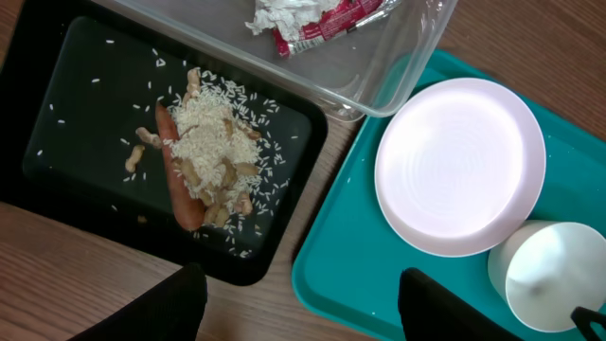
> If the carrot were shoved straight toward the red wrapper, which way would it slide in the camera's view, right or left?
Right.
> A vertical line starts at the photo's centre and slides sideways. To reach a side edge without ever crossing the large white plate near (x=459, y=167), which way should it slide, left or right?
Left.
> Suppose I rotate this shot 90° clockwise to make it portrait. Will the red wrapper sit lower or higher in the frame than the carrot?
Lower.
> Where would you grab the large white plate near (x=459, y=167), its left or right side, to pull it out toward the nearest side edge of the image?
Right.
